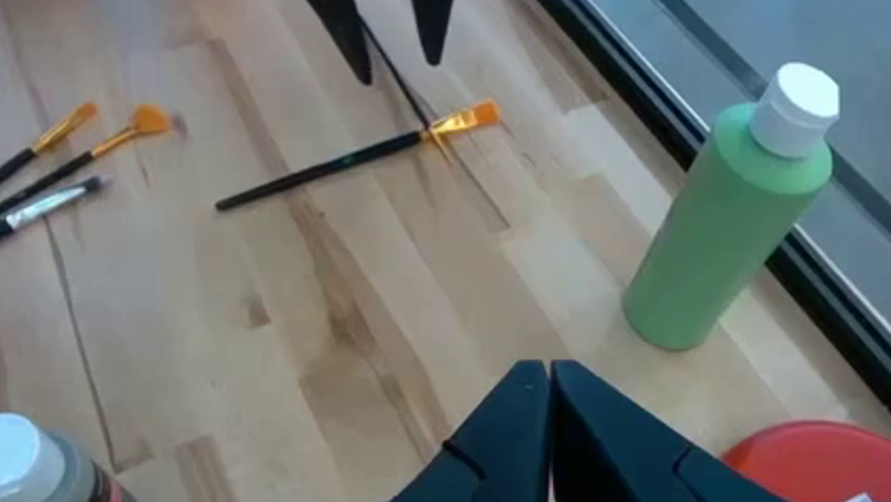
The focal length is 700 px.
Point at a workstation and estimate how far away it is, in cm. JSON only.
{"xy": [260, 347], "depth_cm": 34.7}
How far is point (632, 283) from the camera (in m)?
0.372
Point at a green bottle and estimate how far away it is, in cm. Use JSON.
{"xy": [762, 164], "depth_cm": 26.8}
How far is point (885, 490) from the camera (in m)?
0.318
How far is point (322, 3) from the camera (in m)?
0.351
